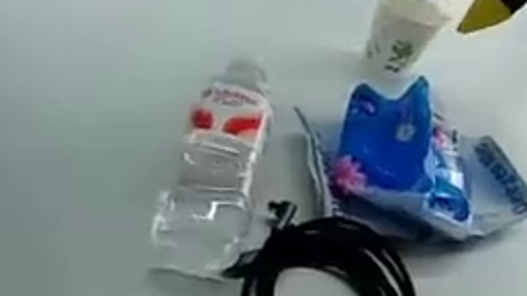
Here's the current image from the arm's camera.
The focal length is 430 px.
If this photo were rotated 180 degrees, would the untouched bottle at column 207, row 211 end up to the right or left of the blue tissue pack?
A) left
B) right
B)
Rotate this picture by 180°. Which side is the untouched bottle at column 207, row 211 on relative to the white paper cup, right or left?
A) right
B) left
A)
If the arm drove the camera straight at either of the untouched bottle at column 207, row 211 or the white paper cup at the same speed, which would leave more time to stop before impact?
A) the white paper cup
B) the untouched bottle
A)
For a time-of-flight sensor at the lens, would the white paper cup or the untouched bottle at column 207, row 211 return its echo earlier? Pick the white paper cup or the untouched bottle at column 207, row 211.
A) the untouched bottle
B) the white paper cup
A)
